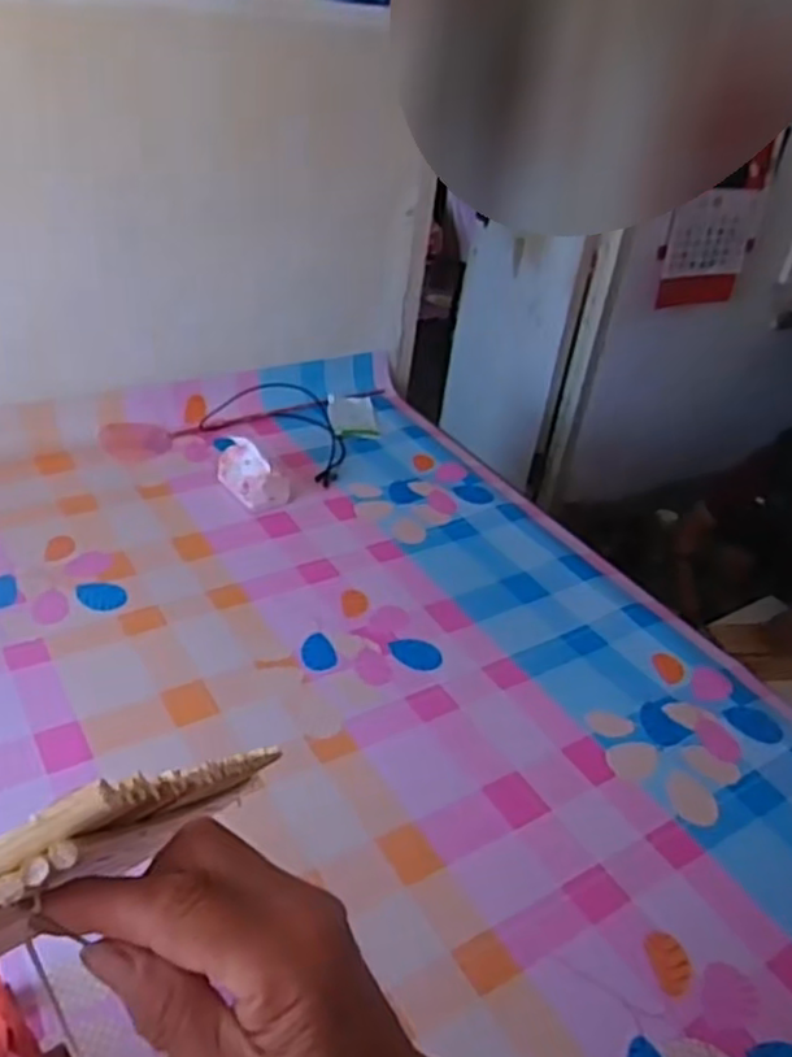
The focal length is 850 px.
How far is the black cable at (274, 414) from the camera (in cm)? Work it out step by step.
Opposite edges: (205, 416), (338, 475)
True span ≈ 32.6 cm
Span in the image = √((338 - 205)² + (475 - 416)²) = 145 px
Depth = focal length · true span / span in the image = 850 · 32.6 / 145 = 191.1 cm
